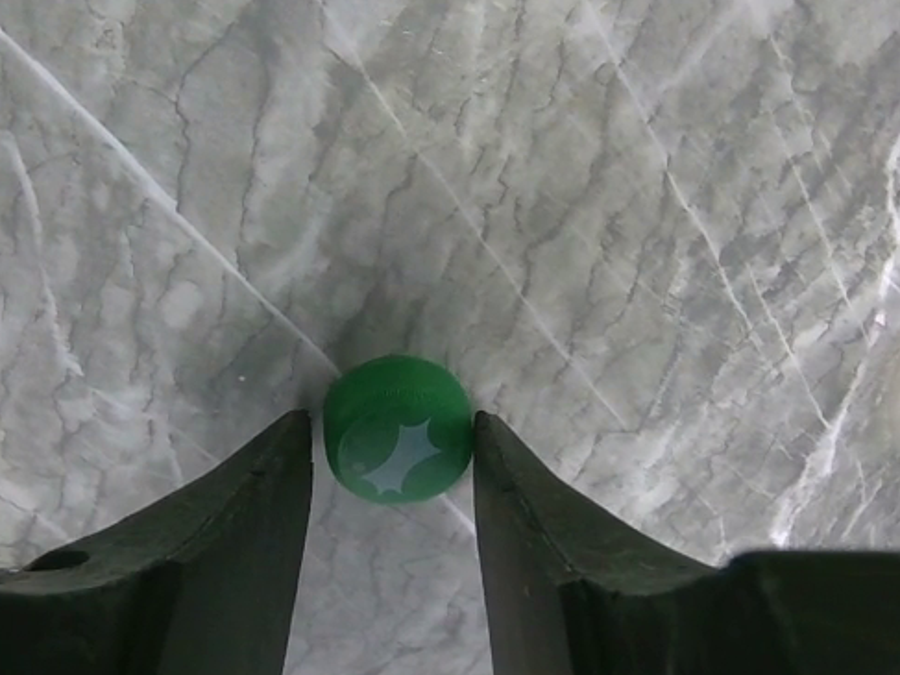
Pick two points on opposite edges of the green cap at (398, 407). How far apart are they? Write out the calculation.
True size ~ 2.9 cm
Edge pixels: (398, 355), (398, 502)
Apparent size = 502 - 355 = 147 px
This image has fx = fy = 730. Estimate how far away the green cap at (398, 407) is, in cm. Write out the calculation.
Depth = focal length * true size / apparent size = 730 * 2.9 / 147 = 14.4 cm
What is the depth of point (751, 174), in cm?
13.1
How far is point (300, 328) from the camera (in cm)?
14.0
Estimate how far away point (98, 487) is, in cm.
15.5
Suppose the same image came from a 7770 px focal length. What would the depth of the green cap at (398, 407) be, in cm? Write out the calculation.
Depth = focal length * true size / apparent size = 7770 * 2.9 / 147 = 153.3 cm
